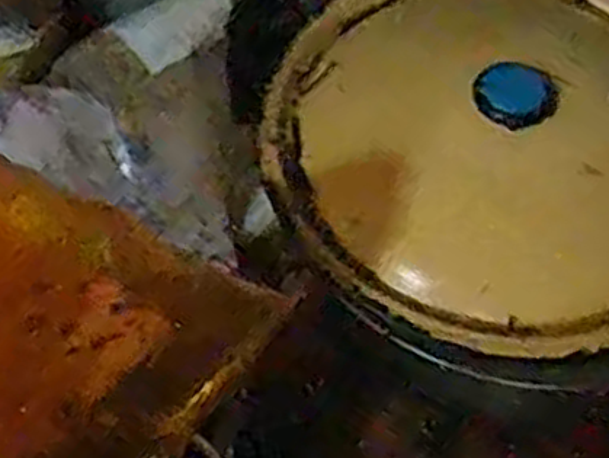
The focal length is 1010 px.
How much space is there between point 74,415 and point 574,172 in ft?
0.917

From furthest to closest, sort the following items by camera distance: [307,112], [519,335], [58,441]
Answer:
[307,112] → [519,335] → [58,441]

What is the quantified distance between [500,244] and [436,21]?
0.149 meters

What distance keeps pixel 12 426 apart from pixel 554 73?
33.6cm

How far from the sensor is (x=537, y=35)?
57.7cm

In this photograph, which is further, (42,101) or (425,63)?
(42,101)

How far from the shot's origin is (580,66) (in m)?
0.553

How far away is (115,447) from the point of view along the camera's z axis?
0.437 meters

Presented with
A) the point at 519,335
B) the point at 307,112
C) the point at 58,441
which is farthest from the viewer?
the point at 307,112

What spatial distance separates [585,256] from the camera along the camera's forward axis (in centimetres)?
52.0

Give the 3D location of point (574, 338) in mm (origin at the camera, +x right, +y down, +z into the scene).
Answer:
(132, 53, 492)

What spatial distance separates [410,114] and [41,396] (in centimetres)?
25.0

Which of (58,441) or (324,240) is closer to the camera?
(58,441)

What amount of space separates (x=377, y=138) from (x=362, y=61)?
0.062 metres

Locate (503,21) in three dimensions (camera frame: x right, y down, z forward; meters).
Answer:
(0.115, -0.120, 0.591)

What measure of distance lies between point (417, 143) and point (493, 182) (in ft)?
0.145

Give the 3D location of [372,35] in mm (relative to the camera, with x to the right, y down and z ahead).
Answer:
(40, -112, 591)

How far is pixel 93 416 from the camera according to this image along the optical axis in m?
0.424

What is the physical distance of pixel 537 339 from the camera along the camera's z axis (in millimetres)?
491

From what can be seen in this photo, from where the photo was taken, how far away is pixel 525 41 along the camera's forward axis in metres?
0.574

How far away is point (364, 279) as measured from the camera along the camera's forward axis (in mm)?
505

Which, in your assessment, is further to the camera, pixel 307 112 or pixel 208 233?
pixel 208 233

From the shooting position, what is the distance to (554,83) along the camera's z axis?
54.6 centimetres
